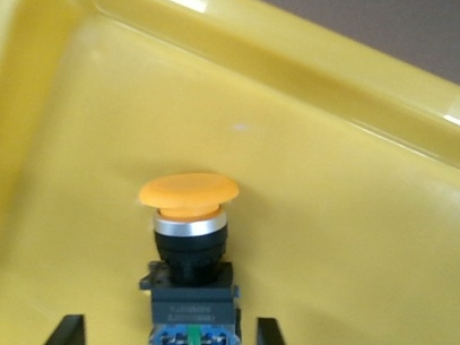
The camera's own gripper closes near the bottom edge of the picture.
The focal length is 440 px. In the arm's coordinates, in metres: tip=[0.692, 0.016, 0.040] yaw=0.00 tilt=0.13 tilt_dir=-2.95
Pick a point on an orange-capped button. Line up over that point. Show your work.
Orange-capped button: pixel (190, 278)
Spot straight below the gripper: (177, 323)
Gap right in the image: about 0.005 m
Gap up in the image: about 0.018 m
Image right, in the arm's axes = (cos(yaw), sin(yaw)) = (cos(0.00), sin(0.00)) = (1.000, 0.000)
Image up, in the arm's axes = (-sin(yaw), cos(yaw)) = (0.000, 1.000)
Move = gap right * image right + gap up * image up = 0.005 * (1.000, 0.000) + 0.018 * (0.000, 1.000) = (0.005, 0.018) m
Target = tip + move = (0.692, 0.016) + (0.005, 0.018) = (0.697, 0.034) m
Distance to move = sqrt(0.005^2 + 0.018^2) = 0.019 m
Lined up before the move (within 0.02 m)? 0.019 < 0.02, so yes
